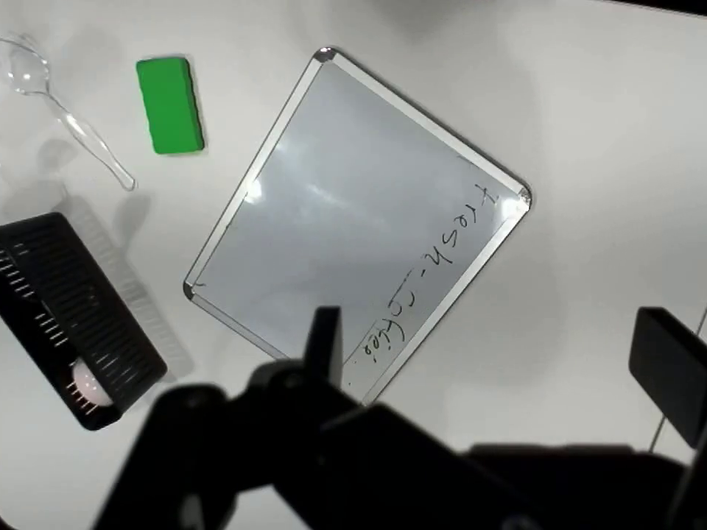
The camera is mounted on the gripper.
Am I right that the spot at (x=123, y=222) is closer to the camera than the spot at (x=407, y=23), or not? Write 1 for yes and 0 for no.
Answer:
0
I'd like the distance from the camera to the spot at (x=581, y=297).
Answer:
600 mm
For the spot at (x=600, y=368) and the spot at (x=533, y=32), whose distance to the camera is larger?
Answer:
The spot at (x=600, y=368)
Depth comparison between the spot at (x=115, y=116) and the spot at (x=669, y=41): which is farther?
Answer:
The spot at (x=115, y=116)
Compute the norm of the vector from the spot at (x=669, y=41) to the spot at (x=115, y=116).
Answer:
605 mm
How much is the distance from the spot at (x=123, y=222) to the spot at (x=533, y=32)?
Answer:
528 mm
